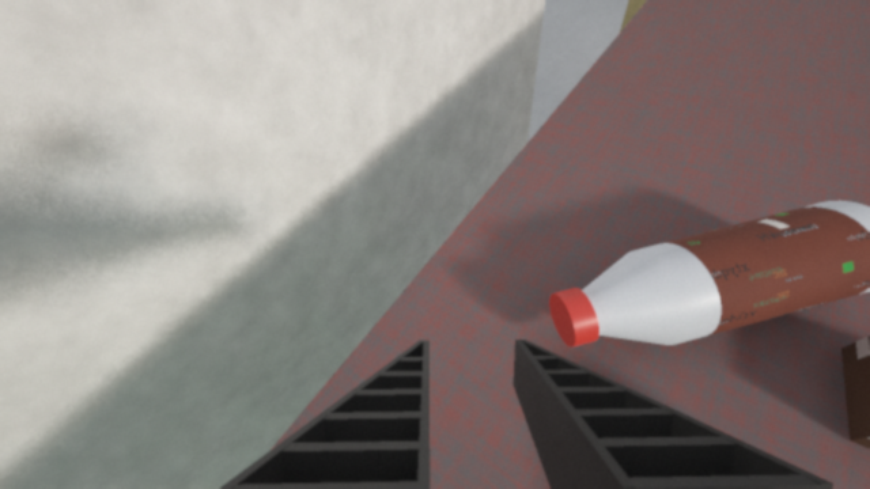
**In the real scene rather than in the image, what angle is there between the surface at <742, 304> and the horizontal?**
55°

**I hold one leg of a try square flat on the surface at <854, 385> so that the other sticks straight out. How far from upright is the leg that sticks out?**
90°

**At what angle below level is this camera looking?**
52°

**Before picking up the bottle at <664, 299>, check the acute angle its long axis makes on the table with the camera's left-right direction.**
13°

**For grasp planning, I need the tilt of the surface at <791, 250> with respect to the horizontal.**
12°

